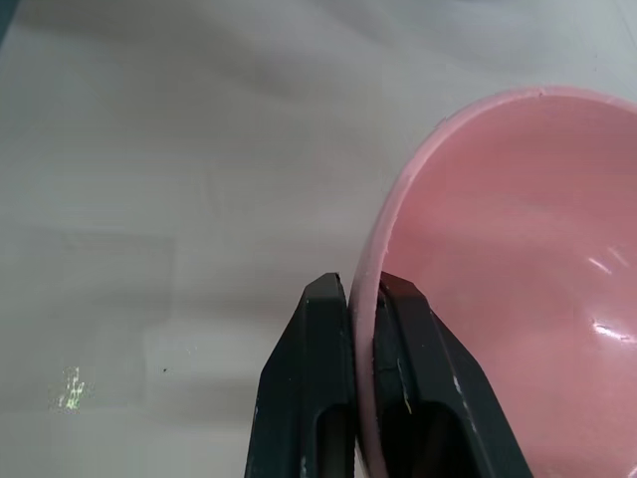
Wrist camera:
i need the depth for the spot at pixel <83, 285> 0.127 metres
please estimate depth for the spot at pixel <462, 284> 0.125 metres
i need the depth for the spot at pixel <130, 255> 0.134 metres
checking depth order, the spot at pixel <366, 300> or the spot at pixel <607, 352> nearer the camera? the spot at pixel <366, 300>
